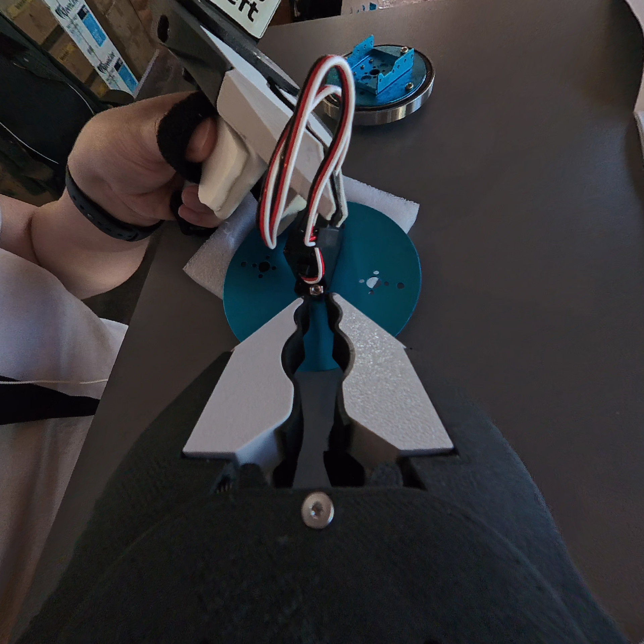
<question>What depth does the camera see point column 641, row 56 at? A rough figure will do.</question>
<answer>Roughly 21 cm</answer>
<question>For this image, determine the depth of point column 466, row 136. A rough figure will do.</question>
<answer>Roughly 21 cm</answer>
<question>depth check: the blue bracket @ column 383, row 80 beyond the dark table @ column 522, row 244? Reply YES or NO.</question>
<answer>YES</answer>
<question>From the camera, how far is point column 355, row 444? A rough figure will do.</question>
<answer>Roughly 7 cm</answer>
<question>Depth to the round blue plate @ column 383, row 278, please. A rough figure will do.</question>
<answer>Roughly 16 cm</answer>
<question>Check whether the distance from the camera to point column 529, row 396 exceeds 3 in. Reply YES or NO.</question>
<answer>YES</answer>
